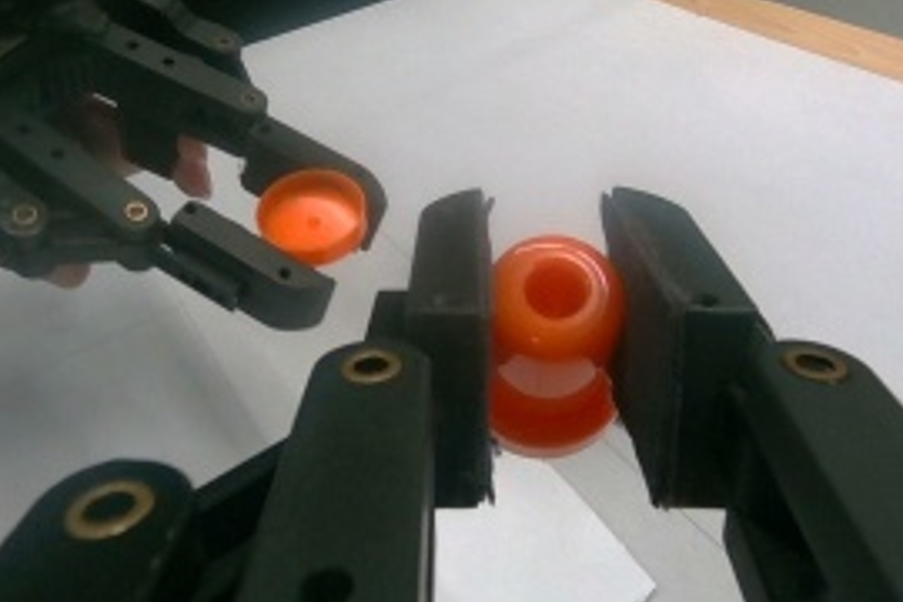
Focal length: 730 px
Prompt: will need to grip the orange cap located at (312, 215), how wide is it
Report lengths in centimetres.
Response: 2.7 centimetres

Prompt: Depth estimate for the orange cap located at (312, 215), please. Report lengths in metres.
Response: 0.180 metres

